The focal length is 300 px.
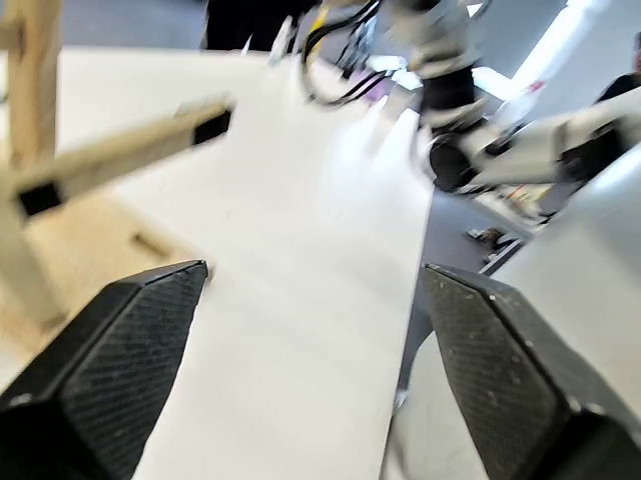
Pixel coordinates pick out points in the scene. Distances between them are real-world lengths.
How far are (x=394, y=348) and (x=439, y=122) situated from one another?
0.255 meters

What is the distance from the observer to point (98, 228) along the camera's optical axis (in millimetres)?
249

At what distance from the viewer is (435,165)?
36.0 cm

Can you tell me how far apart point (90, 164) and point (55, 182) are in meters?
0.016

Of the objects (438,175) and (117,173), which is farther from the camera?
(438,175)

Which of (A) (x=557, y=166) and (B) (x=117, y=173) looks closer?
(B) (x=117, y=173)

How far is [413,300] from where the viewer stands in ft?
1.308

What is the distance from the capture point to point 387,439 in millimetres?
255

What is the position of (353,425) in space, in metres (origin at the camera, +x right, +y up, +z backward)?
(0.027, -0.139, -0.250)

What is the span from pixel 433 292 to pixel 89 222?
27.6cm

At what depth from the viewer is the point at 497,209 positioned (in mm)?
794

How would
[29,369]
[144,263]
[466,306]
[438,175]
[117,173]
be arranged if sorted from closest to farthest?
[29,369]
[466,306]
[117,173]
[144,263]
[438,175]

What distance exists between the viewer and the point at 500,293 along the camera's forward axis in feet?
0.219

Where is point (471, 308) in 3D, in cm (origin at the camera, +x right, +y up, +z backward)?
(3.5, -1.2, -7.0)

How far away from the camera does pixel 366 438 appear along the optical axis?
246 millimetres

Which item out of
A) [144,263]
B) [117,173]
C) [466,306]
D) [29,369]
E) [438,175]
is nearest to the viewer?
[29,369]

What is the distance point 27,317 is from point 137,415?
185 millimetres

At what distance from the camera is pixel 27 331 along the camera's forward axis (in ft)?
0.618

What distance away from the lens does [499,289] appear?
68mm

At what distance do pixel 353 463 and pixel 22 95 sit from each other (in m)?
0.315

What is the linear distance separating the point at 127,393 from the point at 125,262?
211mm

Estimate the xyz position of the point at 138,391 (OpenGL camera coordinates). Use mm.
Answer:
(-38, -29, -64)

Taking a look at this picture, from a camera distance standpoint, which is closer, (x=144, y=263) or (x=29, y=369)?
(x=29, y=369)
